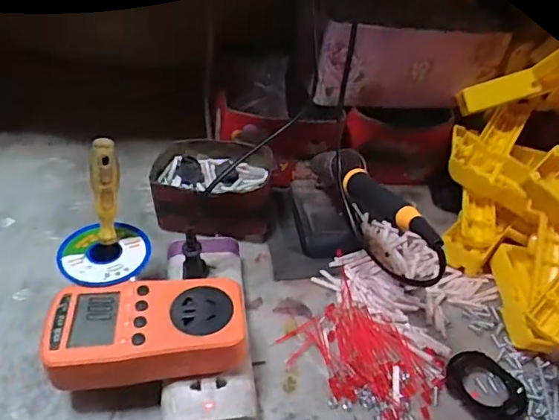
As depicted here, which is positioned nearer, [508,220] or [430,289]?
[430,289]

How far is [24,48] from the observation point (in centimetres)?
65.0

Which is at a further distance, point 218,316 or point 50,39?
point 50,39

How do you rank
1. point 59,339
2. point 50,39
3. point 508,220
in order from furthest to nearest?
1. point 50,39
2. point 508,220
3. point 59,339

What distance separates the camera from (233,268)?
1.397 ft

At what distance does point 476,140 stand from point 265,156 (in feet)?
0.729

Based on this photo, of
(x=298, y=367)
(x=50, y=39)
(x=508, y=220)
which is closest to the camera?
(x=298, y=367)

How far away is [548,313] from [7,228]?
0.483 metres

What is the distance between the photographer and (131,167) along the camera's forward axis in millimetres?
559

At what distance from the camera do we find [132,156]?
569mm

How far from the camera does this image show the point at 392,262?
480 millimetres

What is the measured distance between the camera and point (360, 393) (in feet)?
1.210

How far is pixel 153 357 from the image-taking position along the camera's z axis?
1.033 feet

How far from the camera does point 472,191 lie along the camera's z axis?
512mm

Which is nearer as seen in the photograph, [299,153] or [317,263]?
[317,263]

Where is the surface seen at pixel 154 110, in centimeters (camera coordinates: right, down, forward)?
(-17.3, -13.7, 68.7)

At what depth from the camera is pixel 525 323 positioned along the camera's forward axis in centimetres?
40.5

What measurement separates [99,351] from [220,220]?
18.9 cm

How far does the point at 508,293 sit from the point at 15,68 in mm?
648

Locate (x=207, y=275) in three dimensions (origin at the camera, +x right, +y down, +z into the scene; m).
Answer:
(-0.060, 0.054, 0.412)

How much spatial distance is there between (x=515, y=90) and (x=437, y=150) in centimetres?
10.1

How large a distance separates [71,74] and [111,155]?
15.40 inches

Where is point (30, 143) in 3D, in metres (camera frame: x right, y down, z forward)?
(-0.293, -0.078, 0.585)
